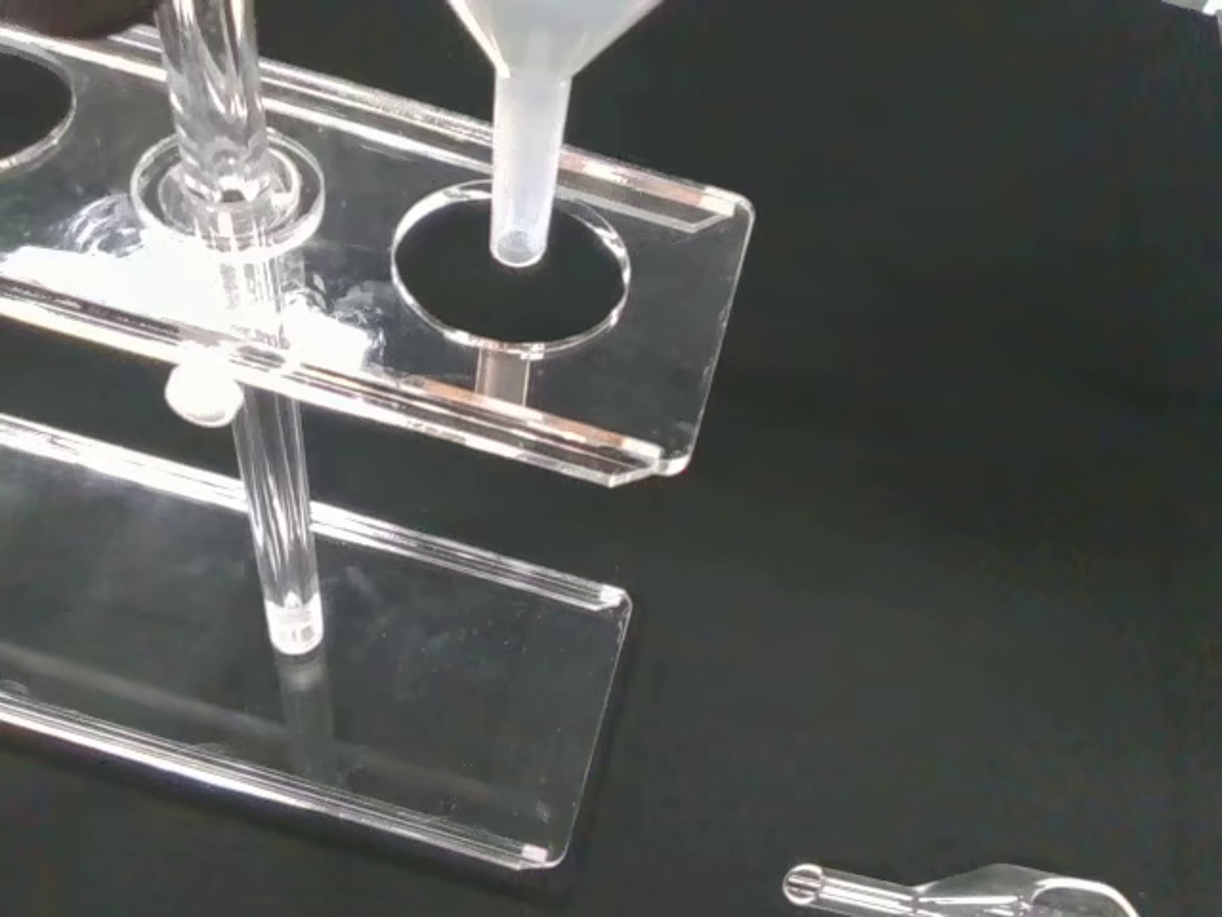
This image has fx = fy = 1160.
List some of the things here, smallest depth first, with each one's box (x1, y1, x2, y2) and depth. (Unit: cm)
1. clear glass tube: [157, 0, 323, 655]; 19.9 cm
2. clear acrylic rack: [0, 29, 752, 869]; 36.6 cm

